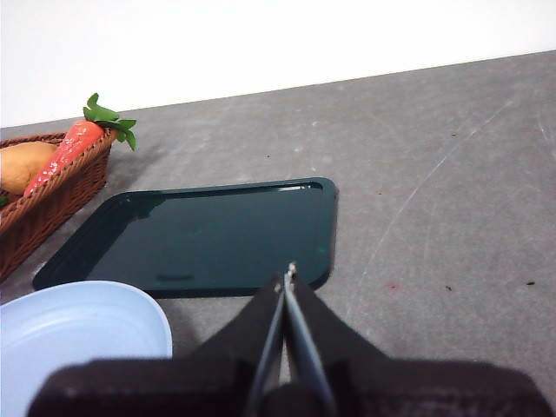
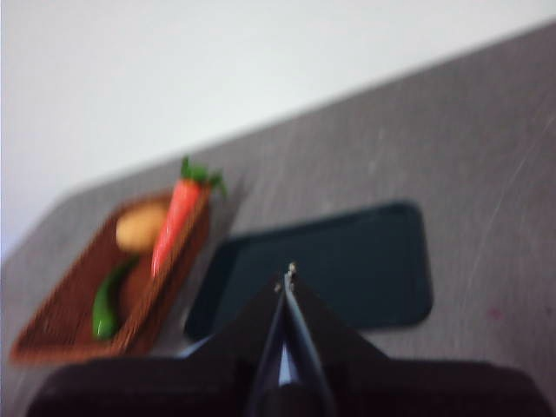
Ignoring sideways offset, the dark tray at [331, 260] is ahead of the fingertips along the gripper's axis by 27.3 cm.
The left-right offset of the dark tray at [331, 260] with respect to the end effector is 5.0 cm right.
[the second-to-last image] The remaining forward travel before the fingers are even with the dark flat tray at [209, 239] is 22.6 cm.
